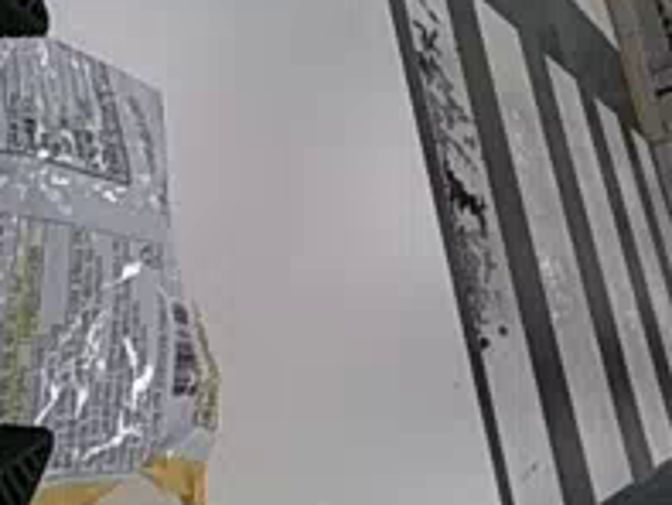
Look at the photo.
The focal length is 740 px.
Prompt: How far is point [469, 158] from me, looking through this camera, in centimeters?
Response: about 277.9 centimeters

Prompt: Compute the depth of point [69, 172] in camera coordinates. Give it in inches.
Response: about 9.3 inches

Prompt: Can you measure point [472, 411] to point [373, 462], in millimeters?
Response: about 141 millimeters

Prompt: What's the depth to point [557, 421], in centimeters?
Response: about 278.7 centimeters

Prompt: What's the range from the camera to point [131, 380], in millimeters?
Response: about 237 millimeters

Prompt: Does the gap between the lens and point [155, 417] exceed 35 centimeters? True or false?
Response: false

